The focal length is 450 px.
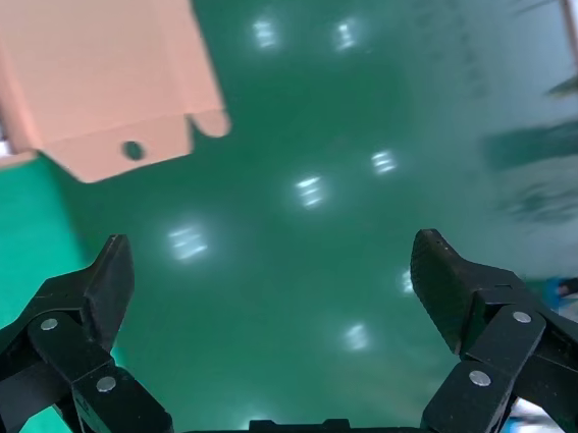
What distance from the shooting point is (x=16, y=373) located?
0.087 m

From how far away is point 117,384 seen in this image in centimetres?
8.0

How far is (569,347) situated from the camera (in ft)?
0.334

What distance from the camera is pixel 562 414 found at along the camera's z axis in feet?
0.336

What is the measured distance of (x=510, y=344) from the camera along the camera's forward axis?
0.311 ft

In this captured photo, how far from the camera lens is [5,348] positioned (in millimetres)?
89

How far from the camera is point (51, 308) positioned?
0.333 ft

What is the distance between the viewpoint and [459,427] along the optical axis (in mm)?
73

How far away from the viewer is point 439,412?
0.076m
